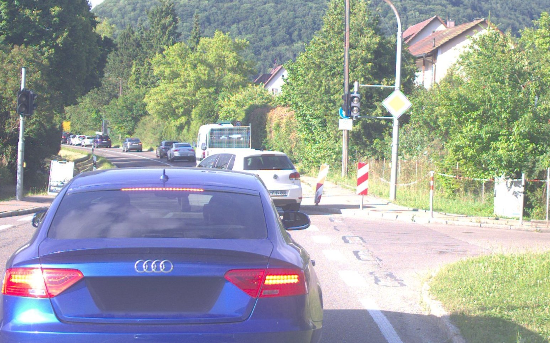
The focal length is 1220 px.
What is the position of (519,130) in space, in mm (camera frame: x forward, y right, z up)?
(30072, 6061, 1006)

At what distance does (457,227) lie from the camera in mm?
25606

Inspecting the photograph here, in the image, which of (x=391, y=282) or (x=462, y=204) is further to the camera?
(x=462, y=204)

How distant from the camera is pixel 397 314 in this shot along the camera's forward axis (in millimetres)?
11303

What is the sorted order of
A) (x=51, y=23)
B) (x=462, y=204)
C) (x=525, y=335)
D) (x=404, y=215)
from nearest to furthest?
(x=525, y=335)
(x=404, y=215)
(x=462, y=204)
(x=51, y=23)

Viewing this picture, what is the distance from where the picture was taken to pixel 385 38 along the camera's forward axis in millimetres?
54665

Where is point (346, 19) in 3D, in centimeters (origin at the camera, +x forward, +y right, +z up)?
(5540, 327, 692)

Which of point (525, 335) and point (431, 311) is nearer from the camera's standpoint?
point (525, 335)

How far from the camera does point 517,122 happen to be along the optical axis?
29415 mm

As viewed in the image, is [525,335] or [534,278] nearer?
[525,335]

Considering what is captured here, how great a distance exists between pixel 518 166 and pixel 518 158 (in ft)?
1.04

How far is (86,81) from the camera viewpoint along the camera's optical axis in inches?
2952

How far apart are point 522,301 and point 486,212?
18.5 m

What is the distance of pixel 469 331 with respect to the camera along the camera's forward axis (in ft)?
32.3

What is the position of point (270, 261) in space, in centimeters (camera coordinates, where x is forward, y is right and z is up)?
(615, -2, -46)

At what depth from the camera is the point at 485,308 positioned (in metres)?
10.8

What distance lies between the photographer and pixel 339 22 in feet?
183

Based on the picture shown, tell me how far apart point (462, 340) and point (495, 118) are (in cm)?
2109

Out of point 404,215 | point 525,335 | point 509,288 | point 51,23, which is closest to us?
point 525,335

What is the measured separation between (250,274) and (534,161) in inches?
934

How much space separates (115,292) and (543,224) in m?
22.2

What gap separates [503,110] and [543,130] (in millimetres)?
1063

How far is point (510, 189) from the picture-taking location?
30.1m
